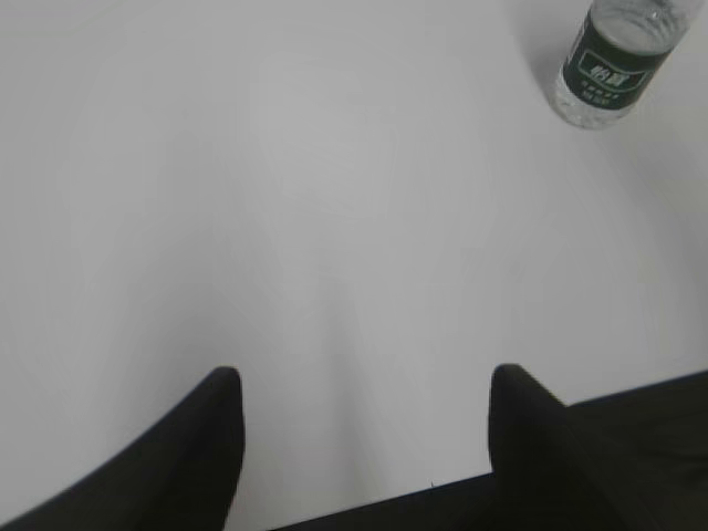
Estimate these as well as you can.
Input: What distance is the bottle located at (611, 61) from the camera at, in cm? A rough figure will do.
Output: ~35 cm.
Input: What's the distance to the spot at (221, 94) from the camera position, in cm? A rough figure will do.
Output: ~44 cm.
Input: Say the depth of the spot at (603, 423). Use cm. A rough figure will do.
Output: ~32 cm.
Input: How far does the camera sit from the spot at (149, 314), in cm? A rough figure will do.
Output: ~36 cm.
Input: In terms of depth, which comes first from the camera: the spot at (416, 326) or the spot at (349, 83)?
Output: The spot at (416, 326).
